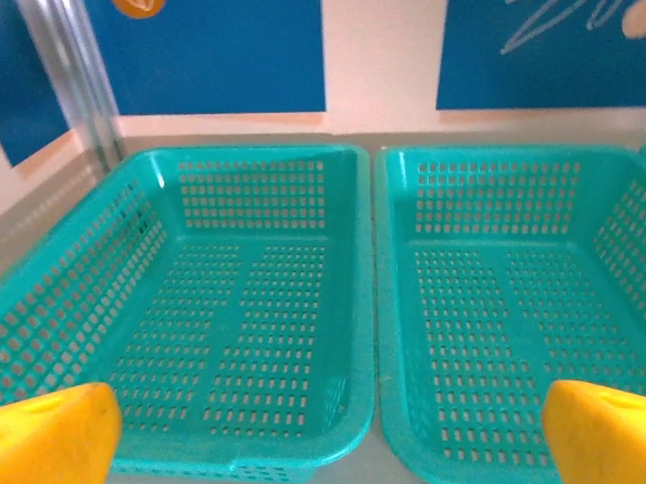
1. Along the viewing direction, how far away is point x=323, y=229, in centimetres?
Approximately 49.4 cm.
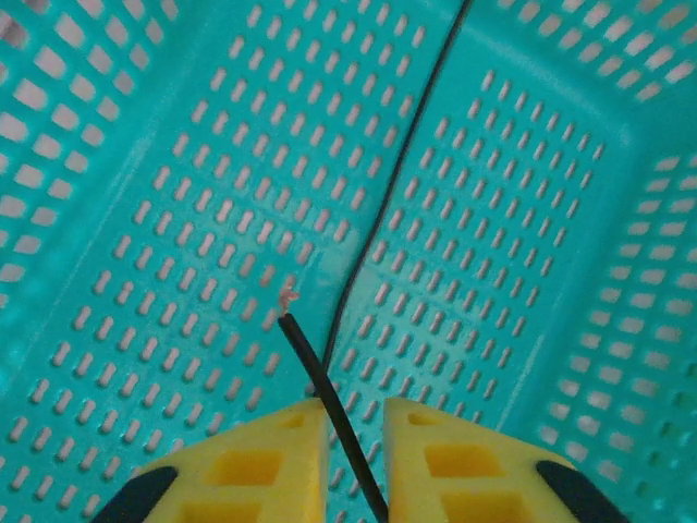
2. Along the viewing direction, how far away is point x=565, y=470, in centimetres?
Approximately 6.3 cm.
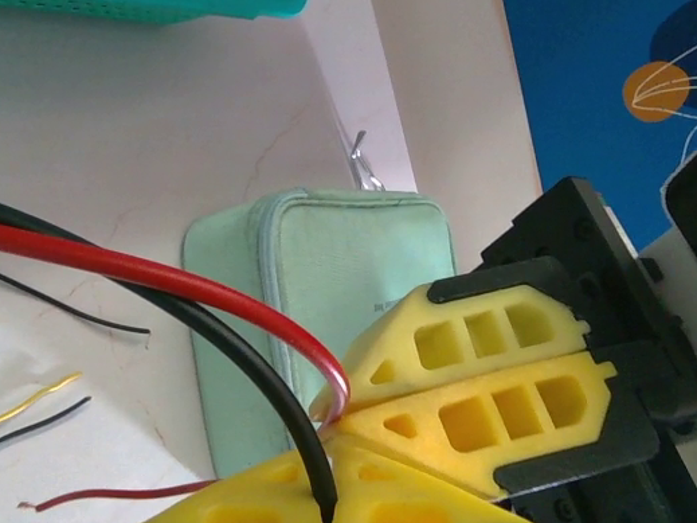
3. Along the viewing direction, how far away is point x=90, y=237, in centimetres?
Approximately 32.1 cm.
